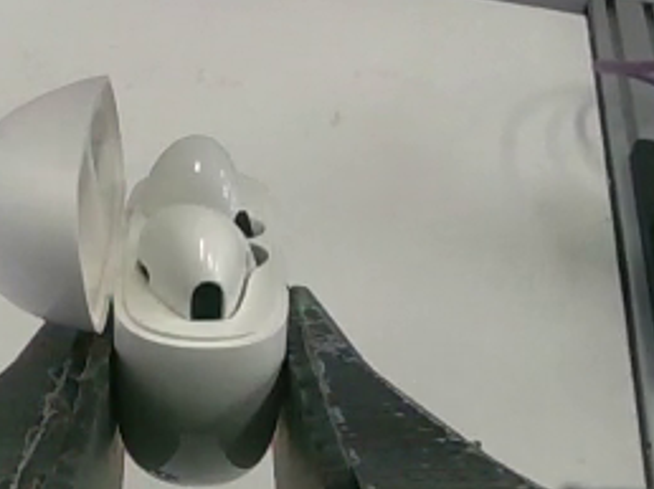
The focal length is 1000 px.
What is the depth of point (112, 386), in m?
0.117
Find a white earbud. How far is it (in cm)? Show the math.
Position in the image: (196, 262)
Opposite edges: (137, 243), (248, 279)
Size in pixels = sqrt((248 - 137)**2 + (279 - 243)**2) = 117 px
Actual size ~ 1.4 cm
Depth = focal length * actual size / size in pixels = 1000 * 1.4 / 117 = 12.0 cm
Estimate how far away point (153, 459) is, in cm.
12.0
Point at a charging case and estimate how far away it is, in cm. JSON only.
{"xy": [51, 219], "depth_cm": 11.0}
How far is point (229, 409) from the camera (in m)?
0.113
